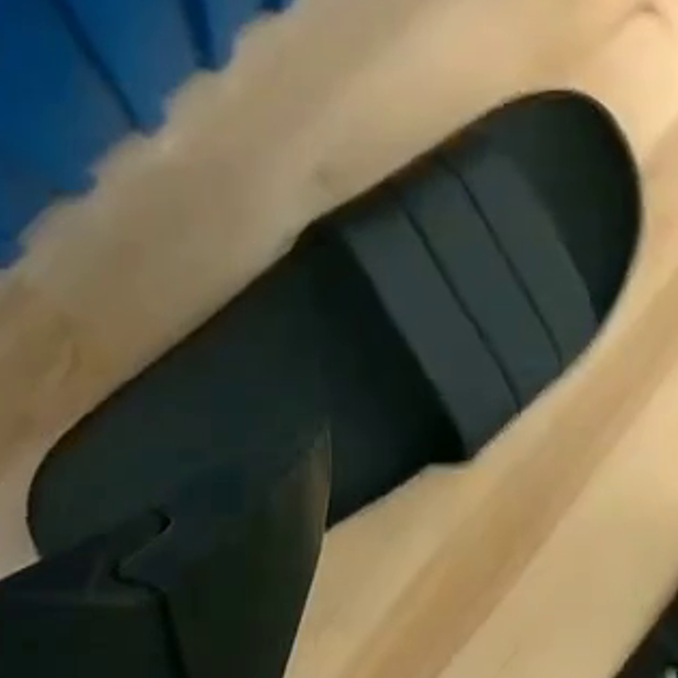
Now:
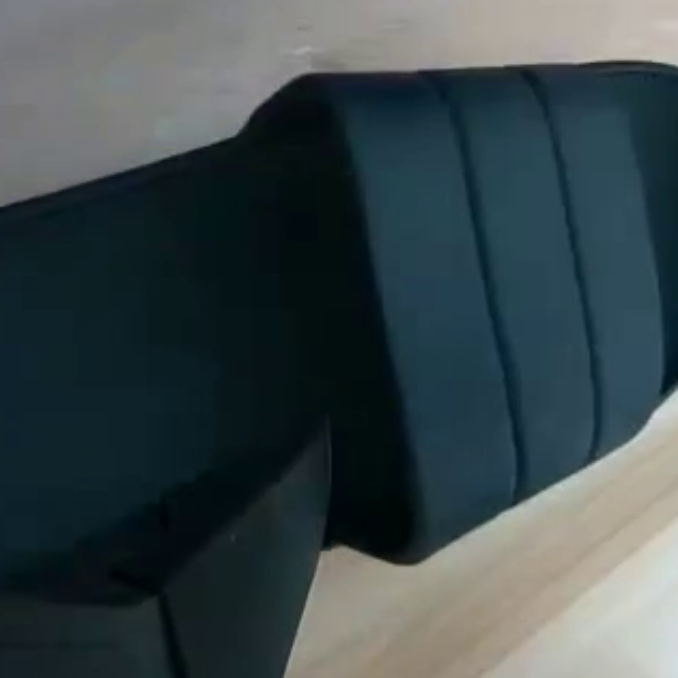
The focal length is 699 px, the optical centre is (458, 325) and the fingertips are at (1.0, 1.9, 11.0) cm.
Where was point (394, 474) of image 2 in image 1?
[442, 418]
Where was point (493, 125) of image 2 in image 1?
[432, 204]
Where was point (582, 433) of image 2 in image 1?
[550, 360]
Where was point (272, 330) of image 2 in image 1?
[350, 360]
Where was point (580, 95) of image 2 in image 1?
[479, 158]
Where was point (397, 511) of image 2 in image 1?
[452, 436]
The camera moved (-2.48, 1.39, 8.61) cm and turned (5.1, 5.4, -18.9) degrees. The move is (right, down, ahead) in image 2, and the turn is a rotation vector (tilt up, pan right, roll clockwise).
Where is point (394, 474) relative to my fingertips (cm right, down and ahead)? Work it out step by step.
Match in image 1: (442, 418)
Lens distortion: small
Corrected for the turn = (442, 418) rotated by (-5.1, -5.4, 18.9) degrees = (336, 461)
Shift in x = 336 - 394 = -58 px
Pixels from centre = 336 - 458 = -122 px
Depth = (focal length * move right - pixels from centre * move ahead) / shift = (699 * (-2.48) - (-122) * 8.61) / (-58) = (-1733.52 - (-1050.42)) / (-58) = -683.1 / (-58) = 11.8 cm
Right of the camera = (x - centre x) * depth / focal length = (394 - 458) * 11.8 / 699 = -1.1 cm
Down from the camera = (y - centre y) * depth / focal length = (474 - 325) * 11.8 / 699 = 2.5 cm
Offset = (right, down, depth) - fingertips = (-1.1, 2.5, 11.8) - (1.0, 1.9, 11.0) = (-2.1, 0.6, 0.8) cm
Would the fingertips close on that exact spot? maybe
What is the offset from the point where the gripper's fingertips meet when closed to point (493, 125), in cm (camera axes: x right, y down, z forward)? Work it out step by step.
Match in image 1: (432, 204)
Lens distortion: small
Corrected for the turn = (432, 204) rotated by (-5.1, -5.4, 18.9) degrees = (398, 253)
Shift in y = 253 - 125 = 128 px
Pixels from centre = 253 - 325 = -72 px
Depth = (focal length * move down - pixels from centre * move ahead) / shift = (699 * 1.39 - (-72) * 8.61) / 128 = (971.61 - (-619.92)) / 128 = 1591.53 / 128 = 12.4 cm
Right of the camera = (x - centre x) * depth / focal length = (493 - 458) * 12.4 / 699 = 0.6 cm
Down from the camera = (y - centre y) * depth / focal length = (125 - 325) * 12.4 / 699 = -3.5 cm
Offset = (right, down, depth) - fingertips = (0.6, -3.5, 12.4) - (1.0, 1.9, 11.0) = (-0.4, -5.4, 1.4) cm
Would the fingertips close on that exact spot? no
